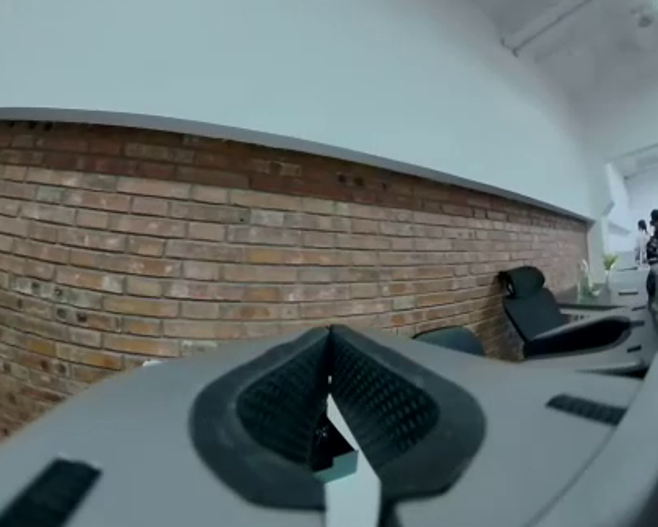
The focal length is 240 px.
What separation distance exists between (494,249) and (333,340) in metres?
1.424

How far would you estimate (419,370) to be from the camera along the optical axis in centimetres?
7.8

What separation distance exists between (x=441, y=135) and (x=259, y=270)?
0.876 m

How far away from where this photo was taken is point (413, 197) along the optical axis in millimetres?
975

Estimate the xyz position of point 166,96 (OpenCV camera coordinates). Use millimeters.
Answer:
(-444, -425, 484)

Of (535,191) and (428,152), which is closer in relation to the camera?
(428,152)

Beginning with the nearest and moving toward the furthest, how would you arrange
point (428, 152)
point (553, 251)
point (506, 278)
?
point (428, 152) < point (506, 278) < point (553, 251)

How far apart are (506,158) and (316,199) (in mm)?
1095

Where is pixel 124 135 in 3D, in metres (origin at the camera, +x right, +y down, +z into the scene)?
(-0.643, -0.362, 0.557)

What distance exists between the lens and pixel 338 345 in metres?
0.110

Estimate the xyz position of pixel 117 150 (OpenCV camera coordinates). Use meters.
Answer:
(-0.653, -0.312, 0.556)

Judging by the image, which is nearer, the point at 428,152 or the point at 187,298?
the point at 187,298

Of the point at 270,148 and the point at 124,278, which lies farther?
the point at 270,148

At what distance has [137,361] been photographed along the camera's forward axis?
2.010 ft

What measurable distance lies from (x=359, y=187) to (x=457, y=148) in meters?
0.486

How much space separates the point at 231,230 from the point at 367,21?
102.9cm

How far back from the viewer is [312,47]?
0.634 m

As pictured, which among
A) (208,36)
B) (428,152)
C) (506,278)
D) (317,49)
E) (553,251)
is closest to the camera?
(208,36)

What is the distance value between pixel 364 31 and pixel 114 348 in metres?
1.438

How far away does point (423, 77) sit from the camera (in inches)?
32.90

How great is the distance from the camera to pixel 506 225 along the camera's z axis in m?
1.265

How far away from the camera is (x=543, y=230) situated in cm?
150.0

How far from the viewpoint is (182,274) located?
66.1cm
